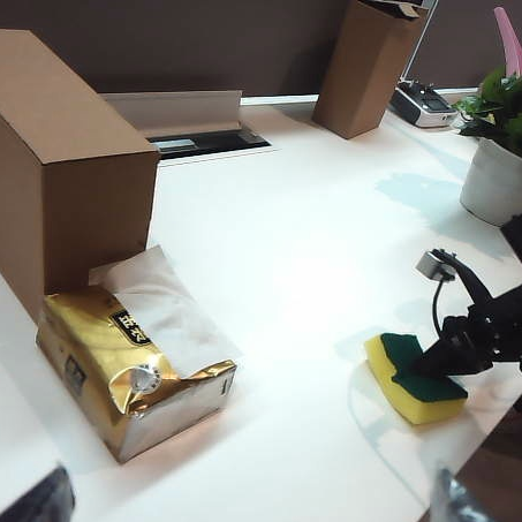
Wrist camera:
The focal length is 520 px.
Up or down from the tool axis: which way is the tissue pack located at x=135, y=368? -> down
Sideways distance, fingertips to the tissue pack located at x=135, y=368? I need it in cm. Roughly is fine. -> 11 centimeters to the left
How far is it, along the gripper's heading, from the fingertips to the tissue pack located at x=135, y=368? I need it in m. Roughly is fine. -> 0.24 meters
